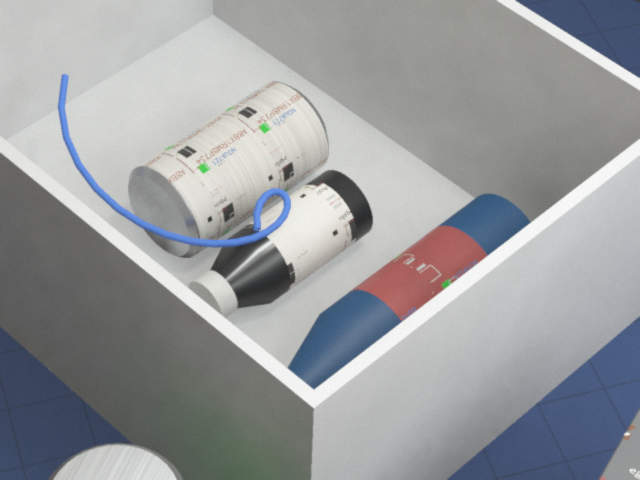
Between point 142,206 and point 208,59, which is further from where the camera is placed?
point 208,59

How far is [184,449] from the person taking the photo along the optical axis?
1026 mm

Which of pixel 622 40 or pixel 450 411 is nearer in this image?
pixel 450 411

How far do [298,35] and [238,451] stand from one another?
38.8cm

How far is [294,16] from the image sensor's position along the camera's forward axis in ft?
4.13

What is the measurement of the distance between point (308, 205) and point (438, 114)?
118mm

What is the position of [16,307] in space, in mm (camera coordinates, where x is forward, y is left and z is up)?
(1099, 181, -40)

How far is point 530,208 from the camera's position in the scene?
3.865ft

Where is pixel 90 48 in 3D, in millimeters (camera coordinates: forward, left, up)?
(1254, 156, 130)

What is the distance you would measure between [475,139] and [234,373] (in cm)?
31.9

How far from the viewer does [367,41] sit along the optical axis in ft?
3.98

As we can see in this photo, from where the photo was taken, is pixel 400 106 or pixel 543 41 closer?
pixel 543 41

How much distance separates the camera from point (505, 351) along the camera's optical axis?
1.02 m

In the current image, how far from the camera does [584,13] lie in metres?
1.35

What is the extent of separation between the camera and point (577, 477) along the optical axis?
3.509 feet

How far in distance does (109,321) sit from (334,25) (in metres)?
0.32

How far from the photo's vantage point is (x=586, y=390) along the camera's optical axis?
1.11 m
